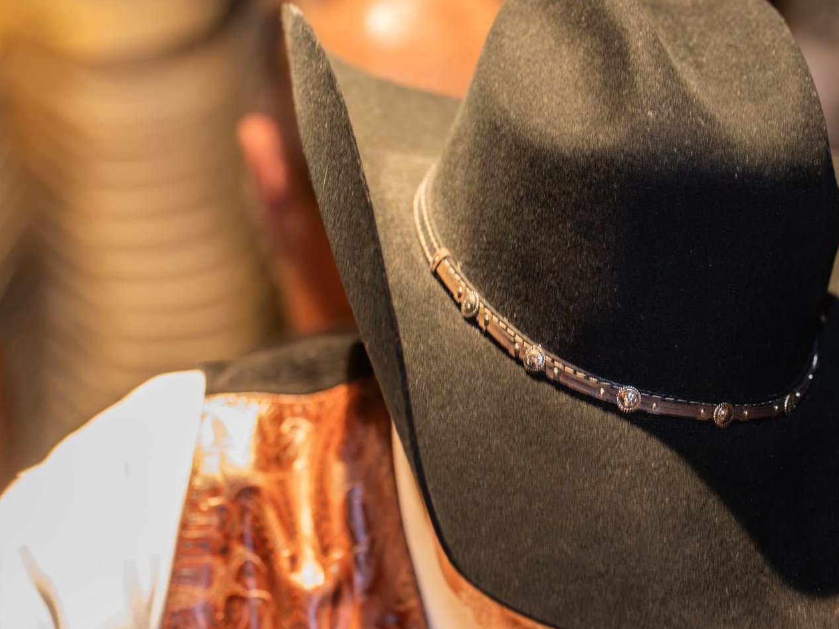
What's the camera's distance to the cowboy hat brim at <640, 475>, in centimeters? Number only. 70.8
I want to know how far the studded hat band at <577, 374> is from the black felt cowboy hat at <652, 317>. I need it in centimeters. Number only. 3.9
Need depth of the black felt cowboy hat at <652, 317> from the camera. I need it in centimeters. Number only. 71.2
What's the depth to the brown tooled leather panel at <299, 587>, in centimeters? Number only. 81.8
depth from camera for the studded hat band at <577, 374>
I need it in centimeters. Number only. 71.6
